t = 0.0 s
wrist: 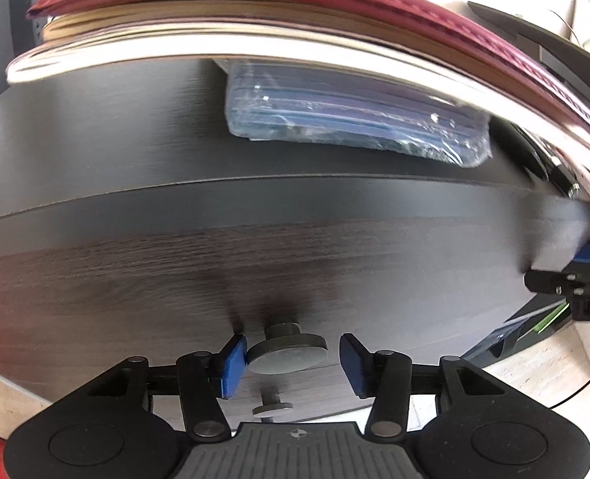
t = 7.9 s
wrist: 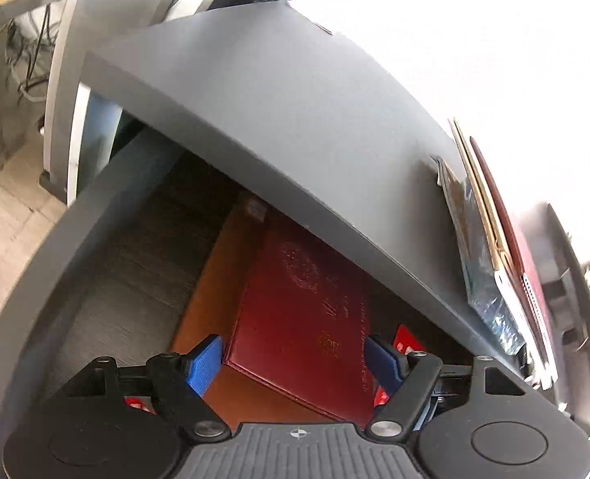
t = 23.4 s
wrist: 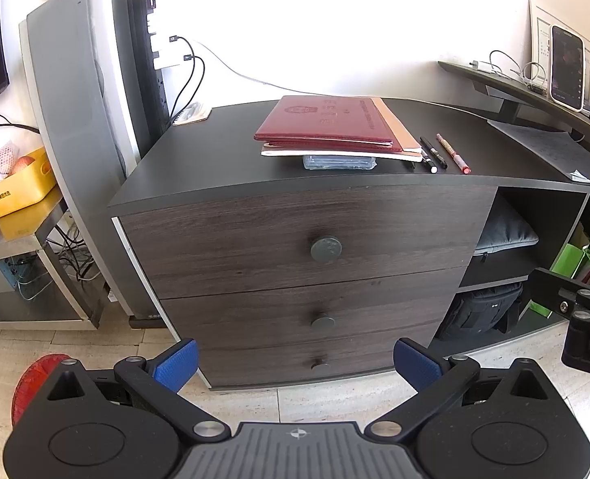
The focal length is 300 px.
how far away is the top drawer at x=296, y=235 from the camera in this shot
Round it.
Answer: Close to 0.42 m.
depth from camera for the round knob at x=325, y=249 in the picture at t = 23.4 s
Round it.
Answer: About 0.43 m.
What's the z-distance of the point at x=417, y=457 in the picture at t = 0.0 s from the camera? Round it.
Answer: Roughly 0.05 m.
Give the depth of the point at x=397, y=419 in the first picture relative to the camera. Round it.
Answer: That's 0.06 m.
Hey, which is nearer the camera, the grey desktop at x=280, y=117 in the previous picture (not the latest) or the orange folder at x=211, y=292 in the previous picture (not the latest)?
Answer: The grey desktop is closest.
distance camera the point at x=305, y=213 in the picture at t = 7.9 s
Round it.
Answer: The point at x=305, y=213 in the picture at t = 7.9 s sits about 0.14 m away.
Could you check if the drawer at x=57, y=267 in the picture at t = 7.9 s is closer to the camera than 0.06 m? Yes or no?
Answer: No.
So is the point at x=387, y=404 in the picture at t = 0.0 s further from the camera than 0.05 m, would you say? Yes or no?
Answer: Yes.
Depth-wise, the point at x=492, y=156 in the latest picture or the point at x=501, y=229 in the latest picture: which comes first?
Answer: The point at x=492, y=156 in the latest picture is in front.
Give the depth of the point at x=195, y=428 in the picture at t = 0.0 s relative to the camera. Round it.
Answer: About 0.06 m from the camera.
